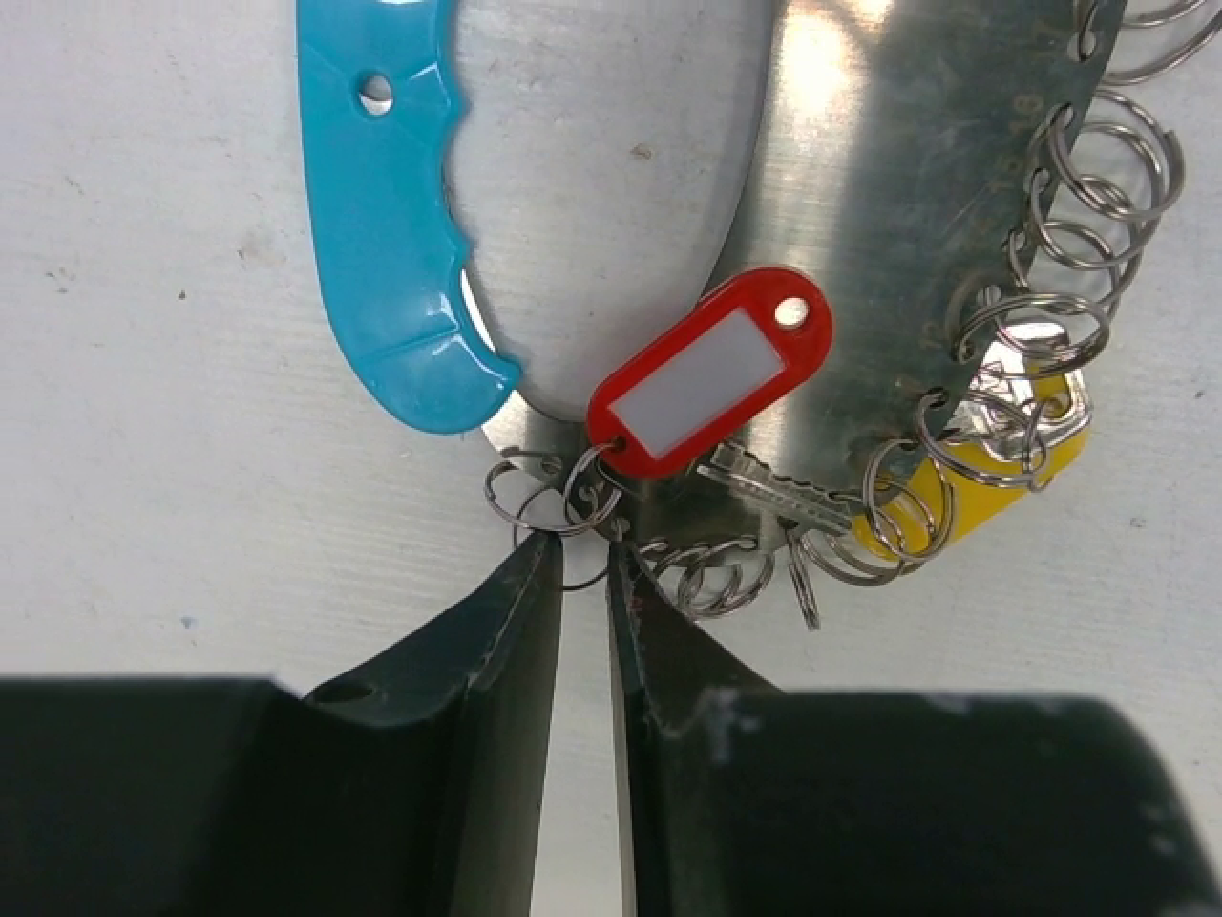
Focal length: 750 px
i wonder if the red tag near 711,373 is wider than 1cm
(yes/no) yes
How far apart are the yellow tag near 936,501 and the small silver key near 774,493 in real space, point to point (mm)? 33mm
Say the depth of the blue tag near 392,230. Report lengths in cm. 13.1cm
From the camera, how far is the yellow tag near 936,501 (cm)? 14.7cm
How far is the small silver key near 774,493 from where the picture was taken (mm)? 144mm
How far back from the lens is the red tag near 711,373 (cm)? 12.8cm
